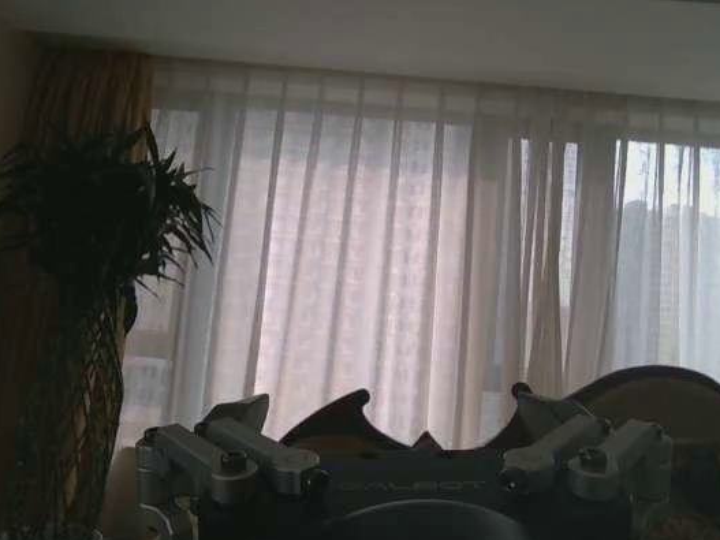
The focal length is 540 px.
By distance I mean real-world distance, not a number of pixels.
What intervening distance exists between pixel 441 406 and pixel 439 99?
145.2cm

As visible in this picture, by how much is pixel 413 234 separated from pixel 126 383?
149.5 cm

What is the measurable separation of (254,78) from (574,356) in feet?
6.597

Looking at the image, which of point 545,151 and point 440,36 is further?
point 545,151

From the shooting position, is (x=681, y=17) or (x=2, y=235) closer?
(x=681, y=17)

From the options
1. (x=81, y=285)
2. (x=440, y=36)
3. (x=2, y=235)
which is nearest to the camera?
(x=81, y=285)

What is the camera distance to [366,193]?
2556 mm

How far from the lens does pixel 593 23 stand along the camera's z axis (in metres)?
1.885

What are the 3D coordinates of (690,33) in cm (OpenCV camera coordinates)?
(116.3, -83.1, 188.1)

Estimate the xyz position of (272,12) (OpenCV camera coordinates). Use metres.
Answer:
(-0.327, -0.963, 2.034)

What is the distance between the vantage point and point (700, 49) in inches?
77.88

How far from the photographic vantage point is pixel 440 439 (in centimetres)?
239.4

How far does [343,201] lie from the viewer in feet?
8.381

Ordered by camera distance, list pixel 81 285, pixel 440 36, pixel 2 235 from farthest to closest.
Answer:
pixel 2 235, pixel 440 36, pixel 81 285

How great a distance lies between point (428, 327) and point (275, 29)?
1.417 metres

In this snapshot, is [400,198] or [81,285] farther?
[400,198]

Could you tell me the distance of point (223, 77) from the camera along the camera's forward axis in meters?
2.659

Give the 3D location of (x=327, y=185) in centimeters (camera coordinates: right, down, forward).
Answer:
(-15.5, -40.1, 256.8)

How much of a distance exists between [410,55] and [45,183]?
1.468 m

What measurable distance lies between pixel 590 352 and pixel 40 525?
2.276 metres

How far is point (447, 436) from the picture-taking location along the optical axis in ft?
7.794

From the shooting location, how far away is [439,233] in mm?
2522

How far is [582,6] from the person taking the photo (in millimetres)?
1780
